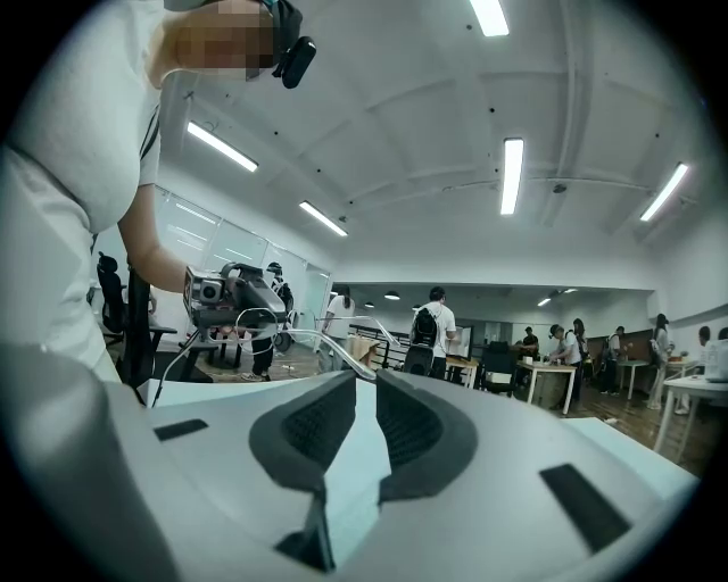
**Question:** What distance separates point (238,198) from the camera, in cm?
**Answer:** 322.3 cm.

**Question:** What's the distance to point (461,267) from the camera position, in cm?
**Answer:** 333.3 cm.

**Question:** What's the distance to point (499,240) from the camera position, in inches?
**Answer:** 116.4 in.

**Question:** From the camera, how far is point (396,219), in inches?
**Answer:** 165.5 in.

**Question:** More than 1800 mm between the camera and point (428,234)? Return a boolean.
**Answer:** True

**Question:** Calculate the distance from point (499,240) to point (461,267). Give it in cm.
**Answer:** 102.3 cm.

